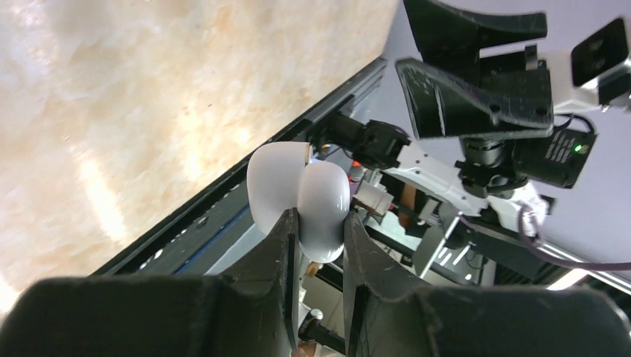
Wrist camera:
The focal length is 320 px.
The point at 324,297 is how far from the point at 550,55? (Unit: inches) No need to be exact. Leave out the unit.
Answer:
176
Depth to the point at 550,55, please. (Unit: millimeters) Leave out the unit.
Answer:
275
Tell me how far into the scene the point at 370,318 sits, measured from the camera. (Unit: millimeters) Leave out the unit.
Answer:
65
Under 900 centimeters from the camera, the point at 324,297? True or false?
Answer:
True
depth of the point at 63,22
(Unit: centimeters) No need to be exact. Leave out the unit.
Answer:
17
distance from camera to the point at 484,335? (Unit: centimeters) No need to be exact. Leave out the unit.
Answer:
3
